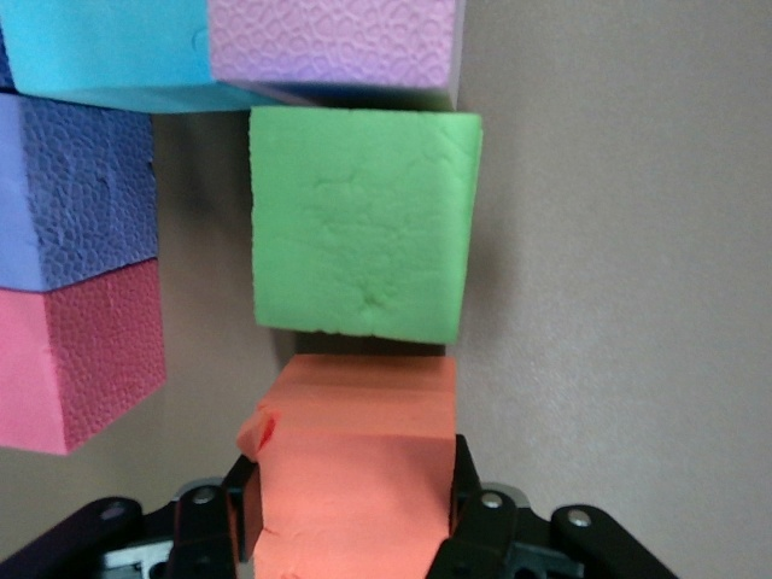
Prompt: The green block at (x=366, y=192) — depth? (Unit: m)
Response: Approximately 0.122 metres.

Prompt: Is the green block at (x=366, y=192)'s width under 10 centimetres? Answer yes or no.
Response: Yes

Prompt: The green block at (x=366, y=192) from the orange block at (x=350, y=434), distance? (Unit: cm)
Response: I get 6.4 centimetres.

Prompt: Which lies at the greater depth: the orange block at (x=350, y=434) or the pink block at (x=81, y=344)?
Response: The pink block, I'd say.

